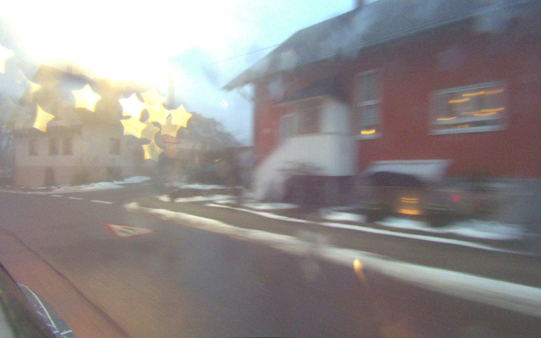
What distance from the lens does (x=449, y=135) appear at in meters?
7.91

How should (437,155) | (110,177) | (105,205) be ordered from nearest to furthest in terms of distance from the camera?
(437,155) < (105,205) < (110,177)

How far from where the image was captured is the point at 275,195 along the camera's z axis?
11032mm

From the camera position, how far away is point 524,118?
6877 millimetres

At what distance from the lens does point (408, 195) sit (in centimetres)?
868

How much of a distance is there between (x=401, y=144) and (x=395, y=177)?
1035mm

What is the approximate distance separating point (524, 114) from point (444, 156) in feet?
6.32

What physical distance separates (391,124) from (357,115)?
1.21 m

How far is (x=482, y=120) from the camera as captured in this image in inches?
295

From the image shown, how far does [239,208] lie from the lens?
9.51 metres

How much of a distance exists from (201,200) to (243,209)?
3.17 metres

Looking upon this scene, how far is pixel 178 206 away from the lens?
33.0 feet

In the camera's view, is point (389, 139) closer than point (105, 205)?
Yes

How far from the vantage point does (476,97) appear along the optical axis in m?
7.57

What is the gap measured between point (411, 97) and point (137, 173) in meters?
24.7

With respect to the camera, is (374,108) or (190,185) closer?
(374,108)

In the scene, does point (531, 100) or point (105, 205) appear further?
point (105, 205)

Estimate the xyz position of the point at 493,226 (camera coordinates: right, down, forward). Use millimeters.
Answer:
(4343, 1089, 5369)

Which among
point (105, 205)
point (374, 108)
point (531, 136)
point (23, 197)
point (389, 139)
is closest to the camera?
point (531, 136)

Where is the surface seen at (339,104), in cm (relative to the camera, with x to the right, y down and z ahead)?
(234, -198, 899)

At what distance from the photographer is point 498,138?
7201mm

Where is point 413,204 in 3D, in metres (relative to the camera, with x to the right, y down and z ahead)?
(4.51, 1.08, 8.62)

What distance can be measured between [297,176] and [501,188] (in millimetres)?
4769
